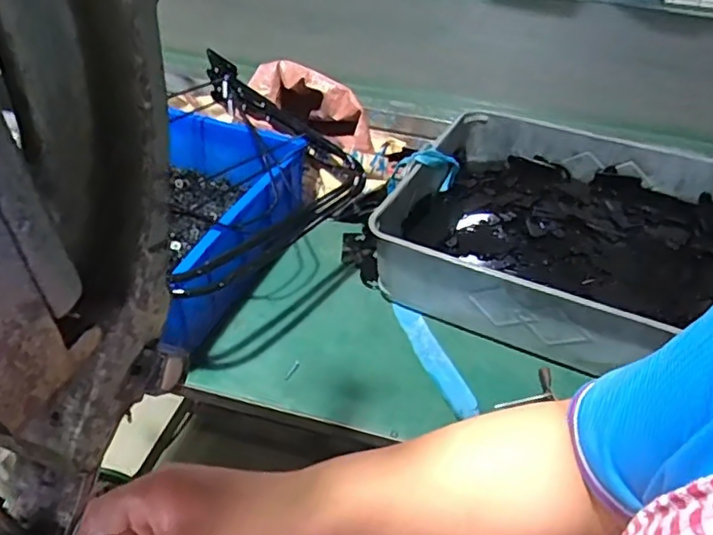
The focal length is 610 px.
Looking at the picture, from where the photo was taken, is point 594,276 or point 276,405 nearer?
point 276,405

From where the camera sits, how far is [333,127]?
3.392 ft

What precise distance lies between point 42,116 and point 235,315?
2.141ft

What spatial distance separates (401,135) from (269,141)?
0.248m

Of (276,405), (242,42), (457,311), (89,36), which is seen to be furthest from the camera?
(242,42)

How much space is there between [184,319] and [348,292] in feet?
0.798

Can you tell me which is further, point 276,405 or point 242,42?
point 242,42

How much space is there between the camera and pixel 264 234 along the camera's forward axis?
0.790 meters

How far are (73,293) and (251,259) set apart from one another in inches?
21.71

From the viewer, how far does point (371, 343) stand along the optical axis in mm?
844

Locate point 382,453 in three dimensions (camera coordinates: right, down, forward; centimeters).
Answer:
(1.6, 11.7, 38.0)

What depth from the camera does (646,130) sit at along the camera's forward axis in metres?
1.026

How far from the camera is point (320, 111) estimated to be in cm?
101.7

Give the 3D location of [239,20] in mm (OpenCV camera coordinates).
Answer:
(-266, -562, 1388)

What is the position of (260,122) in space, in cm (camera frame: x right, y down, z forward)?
(-15.5, -23.5, 98.9)

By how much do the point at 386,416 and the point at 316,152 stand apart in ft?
1.425

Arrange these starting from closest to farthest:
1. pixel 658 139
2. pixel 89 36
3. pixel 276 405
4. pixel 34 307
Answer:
pixel 34 307 → pixel 89 36 → pixel 276 405 → pixel 658 139

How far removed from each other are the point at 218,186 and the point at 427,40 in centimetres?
63.6

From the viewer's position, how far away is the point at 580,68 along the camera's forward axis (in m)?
1.327

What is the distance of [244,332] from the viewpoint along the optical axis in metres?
0.852

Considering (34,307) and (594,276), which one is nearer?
(34,307)

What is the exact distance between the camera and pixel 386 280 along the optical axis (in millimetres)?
880

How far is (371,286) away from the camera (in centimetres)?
91.3
